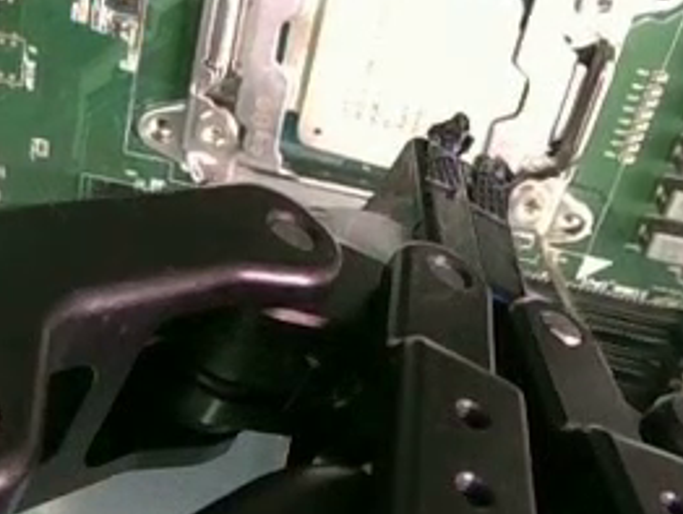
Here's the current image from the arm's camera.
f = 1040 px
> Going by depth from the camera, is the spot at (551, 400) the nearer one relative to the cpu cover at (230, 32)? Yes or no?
Yes
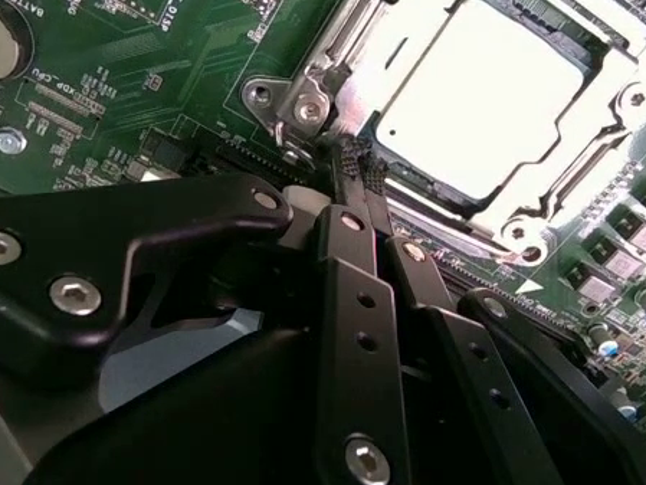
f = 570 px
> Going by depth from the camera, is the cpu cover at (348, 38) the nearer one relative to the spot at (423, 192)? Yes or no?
Yes
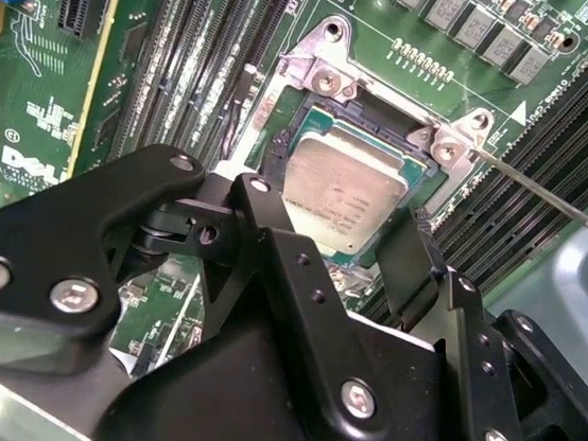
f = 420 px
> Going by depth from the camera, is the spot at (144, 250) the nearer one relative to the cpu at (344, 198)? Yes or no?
Yes
